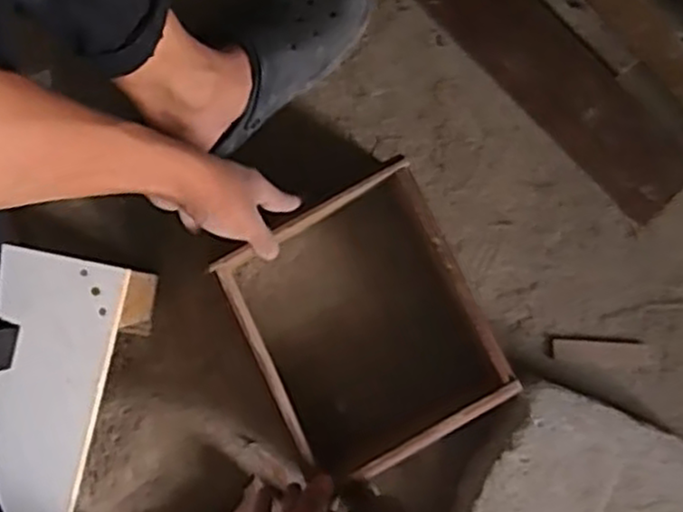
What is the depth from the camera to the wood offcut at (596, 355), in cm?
70.0
